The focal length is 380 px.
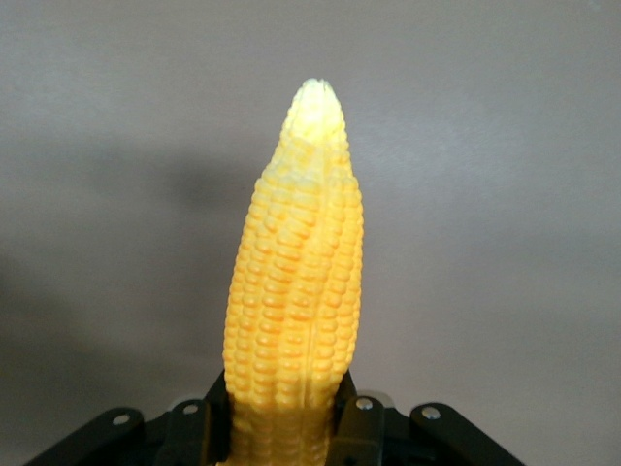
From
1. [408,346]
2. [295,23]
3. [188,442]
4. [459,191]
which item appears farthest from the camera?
[408,346]

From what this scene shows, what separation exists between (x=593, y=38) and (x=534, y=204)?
0.128 metres

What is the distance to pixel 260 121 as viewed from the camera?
294 mm

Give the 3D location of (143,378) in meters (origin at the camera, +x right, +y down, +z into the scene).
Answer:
(-0.154, 0.130, 0.338)

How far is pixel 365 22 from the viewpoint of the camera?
0.278m

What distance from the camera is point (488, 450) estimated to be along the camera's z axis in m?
0.092

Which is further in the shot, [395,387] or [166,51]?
[395,387]

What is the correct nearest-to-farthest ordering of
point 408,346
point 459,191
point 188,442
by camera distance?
point 188,442 < point 459,191 < point 408,346

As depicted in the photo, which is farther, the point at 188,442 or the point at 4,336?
the point at 4,336

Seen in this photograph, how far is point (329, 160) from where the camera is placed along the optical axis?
11.6 centimetres

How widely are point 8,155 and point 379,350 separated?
0.349m

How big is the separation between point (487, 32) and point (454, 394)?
30.1 centimetres

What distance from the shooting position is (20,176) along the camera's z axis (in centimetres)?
30.4

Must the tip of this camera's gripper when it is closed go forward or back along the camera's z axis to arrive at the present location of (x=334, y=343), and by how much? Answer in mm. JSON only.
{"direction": "back", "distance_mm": 46}

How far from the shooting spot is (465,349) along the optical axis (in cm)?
32.8

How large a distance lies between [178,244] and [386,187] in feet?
0.585

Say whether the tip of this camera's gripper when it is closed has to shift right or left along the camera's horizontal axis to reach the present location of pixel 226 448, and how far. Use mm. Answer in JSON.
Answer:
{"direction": "left", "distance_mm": 18}

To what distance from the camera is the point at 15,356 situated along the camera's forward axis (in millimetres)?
335

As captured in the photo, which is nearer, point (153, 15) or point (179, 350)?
point (153, 15)

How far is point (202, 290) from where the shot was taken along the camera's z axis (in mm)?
321

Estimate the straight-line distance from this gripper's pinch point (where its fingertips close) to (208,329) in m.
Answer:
0.184

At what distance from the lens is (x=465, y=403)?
33.8 centimetres

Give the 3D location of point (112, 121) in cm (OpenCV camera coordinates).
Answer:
(-15.9, -8.9, 29.5)

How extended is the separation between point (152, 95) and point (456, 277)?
286mm

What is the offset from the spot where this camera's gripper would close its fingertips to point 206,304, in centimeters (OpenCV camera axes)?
(-8.1, 0.0, 16.0)

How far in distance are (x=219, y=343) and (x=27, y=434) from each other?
20.8 cm

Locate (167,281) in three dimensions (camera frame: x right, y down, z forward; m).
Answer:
(-0.124, 0.040, 0.320)
